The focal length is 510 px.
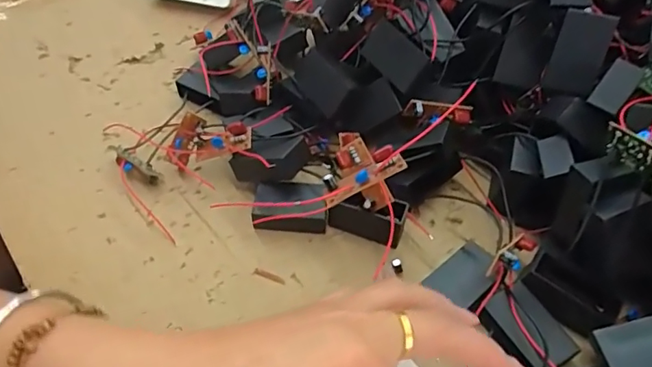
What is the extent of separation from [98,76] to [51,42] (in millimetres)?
70

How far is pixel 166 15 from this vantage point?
0.478m

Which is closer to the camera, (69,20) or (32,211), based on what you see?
(32,211)

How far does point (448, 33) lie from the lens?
345mm

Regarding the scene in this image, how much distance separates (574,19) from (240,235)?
24.3 cm

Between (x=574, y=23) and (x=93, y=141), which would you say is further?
(x=93, y=141)

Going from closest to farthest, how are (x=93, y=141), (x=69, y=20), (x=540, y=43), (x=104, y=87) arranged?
(x=540, y=43) < (x=93, y=141) < (x=104, y=87) < (x=69, y=20)

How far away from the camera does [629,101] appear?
28.2 centimetres

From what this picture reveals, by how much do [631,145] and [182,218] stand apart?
264mm

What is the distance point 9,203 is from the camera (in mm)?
348

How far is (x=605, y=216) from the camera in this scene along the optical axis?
0.262 meters

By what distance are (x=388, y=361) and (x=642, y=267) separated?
167 mm

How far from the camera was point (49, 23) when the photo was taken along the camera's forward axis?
0.466m

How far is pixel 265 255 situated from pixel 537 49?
0.225 m

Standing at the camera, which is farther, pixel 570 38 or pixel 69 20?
pixel 69 20

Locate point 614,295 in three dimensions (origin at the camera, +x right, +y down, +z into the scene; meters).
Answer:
(0.158, 0.062, 0.284)

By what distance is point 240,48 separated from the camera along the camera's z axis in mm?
381

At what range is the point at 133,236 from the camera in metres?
0.328

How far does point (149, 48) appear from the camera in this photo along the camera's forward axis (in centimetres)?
44.8

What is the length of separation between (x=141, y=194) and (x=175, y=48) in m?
0.161

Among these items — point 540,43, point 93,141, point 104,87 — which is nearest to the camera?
point 540,43

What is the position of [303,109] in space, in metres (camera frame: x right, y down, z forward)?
(-0.018, -0.058, 0.396)

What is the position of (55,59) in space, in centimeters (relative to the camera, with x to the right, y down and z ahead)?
(-23.7, -10.8, 43.7)
